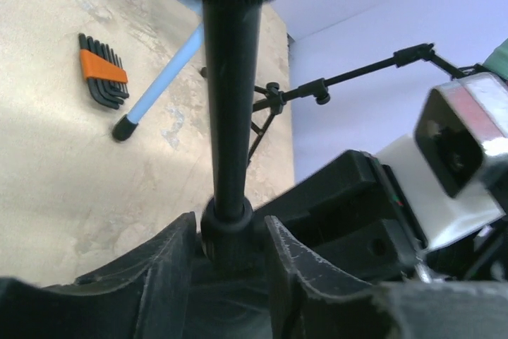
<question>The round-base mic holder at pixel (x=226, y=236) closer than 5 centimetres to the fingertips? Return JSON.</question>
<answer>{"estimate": true}</answer>
